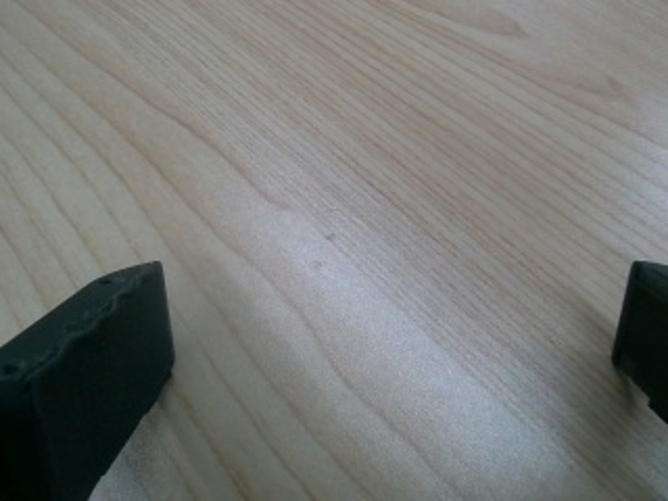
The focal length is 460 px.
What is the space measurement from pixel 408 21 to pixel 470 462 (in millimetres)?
125

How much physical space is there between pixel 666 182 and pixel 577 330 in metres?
0.050

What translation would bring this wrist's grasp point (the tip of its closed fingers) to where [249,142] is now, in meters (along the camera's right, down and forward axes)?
(-0.036, -0.035, 0.010)

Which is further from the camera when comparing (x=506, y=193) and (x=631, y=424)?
(x=506, y=193)

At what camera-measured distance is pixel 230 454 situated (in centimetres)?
8.8

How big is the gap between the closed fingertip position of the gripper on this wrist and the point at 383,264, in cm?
0.8

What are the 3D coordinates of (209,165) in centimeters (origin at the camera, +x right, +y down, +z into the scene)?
(-3.2, -2.2, 11.9)

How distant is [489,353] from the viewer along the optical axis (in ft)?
0.309

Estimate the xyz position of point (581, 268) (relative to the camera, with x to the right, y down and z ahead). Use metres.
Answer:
(0.057, 0.004, 0.102)

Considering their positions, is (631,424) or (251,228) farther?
(251,228)

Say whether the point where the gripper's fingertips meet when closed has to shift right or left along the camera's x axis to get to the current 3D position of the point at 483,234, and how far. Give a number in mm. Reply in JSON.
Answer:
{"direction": "right", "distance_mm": 22}

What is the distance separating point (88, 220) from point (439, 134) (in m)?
0.091

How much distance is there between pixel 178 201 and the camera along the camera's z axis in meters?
0.114

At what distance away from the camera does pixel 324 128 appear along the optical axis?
0.123m

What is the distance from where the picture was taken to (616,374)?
9.1 cm

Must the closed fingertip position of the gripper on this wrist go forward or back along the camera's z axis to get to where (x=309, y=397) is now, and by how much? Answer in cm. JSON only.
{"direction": "back", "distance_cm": 2.0}

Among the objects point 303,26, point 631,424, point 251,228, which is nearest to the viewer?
point 631,424

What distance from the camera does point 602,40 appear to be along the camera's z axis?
0.441 feet

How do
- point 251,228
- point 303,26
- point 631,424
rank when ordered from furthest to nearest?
point 303,26, point 251,228, point 631,424

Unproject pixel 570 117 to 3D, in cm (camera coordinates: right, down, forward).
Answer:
(6.5, -3.7, 12.2)

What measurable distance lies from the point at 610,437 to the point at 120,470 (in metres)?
0.095

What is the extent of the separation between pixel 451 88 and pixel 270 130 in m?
0.053

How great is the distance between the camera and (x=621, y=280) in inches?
3.94

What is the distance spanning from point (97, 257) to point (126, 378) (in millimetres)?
49

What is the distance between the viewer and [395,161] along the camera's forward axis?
0.385 feet

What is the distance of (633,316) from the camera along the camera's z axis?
77 mm
